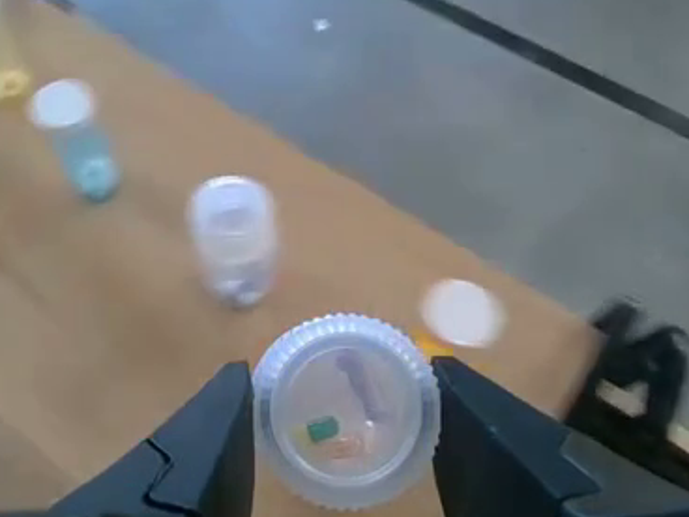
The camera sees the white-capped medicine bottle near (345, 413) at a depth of 0.10 m.
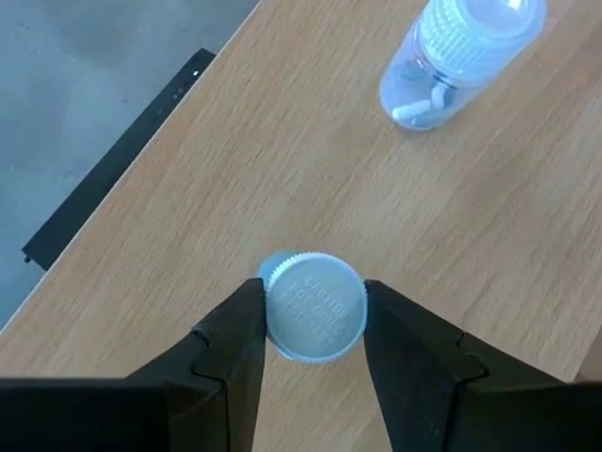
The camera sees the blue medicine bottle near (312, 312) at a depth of 0.10 m.
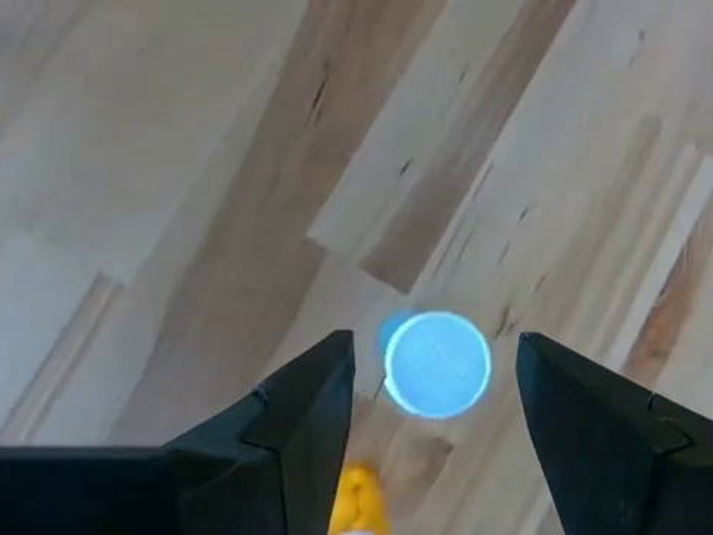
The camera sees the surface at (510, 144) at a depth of 0.18 m.
